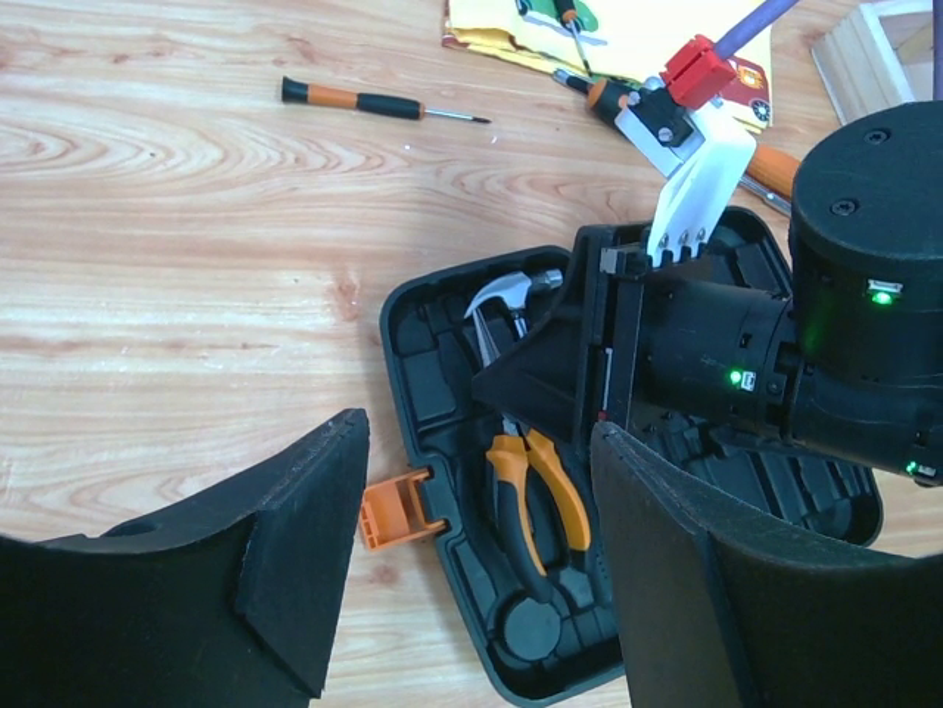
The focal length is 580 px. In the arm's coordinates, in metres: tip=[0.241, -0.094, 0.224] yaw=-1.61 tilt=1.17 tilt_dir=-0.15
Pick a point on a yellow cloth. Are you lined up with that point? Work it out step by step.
Yellow cloth: at (629, 37)
Where the gripper would land, going straight down: (400, 481)
Offset right in the image ≈ 0.161 m
Offset up in the image ≈ 0.352 m
Image right, in the arm's axes = (cos(yaw), sin(yaw)) = (cos(-1.61), sin(-1.61)) = (-0.039, -0.999)
Image up, in the arm's axes = (-sin(yaw), cos(yaw)) = (0.999, -0.039)
Move = offset right * image right + offset up * image up = 0.161 * (-0.039, -0.999) + 0.352 * (0.999, -0.039) = (0.345, -0.175) m
New position = tip + move = (0.241, -0.094) + (0.345, -0.175) = (0.586, -0.269) m
Distance to move = sqrt(0.345^2 + (-0.175)^2) = 0.387 m
Lined up (within 0.02 m)? 0.387 >= 0.02, so no
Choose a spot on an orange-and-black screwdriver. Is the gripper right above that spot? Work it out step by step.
Orange-and-black screwdriver: at (296, 92)
Where the gripper would land, going straight down: (400, 481)
Offset right in the image ≈ -0.083 m
Offset up in the image ≈ 0.245 m
Image right, in the arm's axes = (cos(yaw), sin(yaw)) = (cos(-1.61), sin(-1.61)) = (-0.039, -0.999)
Image up, in the arm's axes = (-sin(yaw), cos(yaw)) = (0.999, -0.039)
Move = offset right * image right + offset up * image up = -0.083 * (-0.039, -0.999) + 0.245 * (0.999, -0.039) = (0.248, 0.073) m
New position = tip + move = (0.241, -0.094) + (0.248, 0.073) = (0.489, -0.021) m
Distance to move = sqrt(0.248^2 + 0.073^2) = 0.259 m
Lined up (within 0.02 m)? 0.259 >= 0.02, so no
